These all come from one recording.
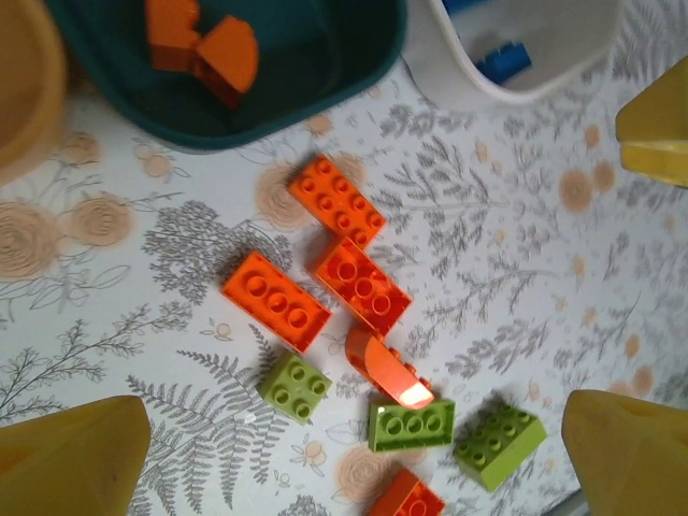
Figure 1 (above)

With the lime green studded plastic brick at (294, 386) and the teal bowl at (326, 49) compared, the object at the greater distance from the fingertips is the teal bowl.
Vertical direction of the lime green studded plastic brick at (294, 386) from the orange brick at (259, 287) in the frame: down
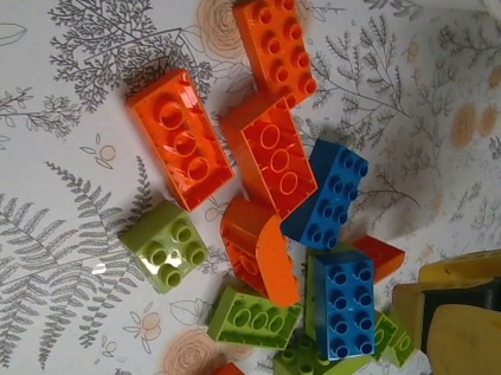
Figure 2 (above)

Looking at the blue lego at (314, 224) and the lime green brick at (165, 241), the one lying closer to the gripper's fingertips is the lime green brick.
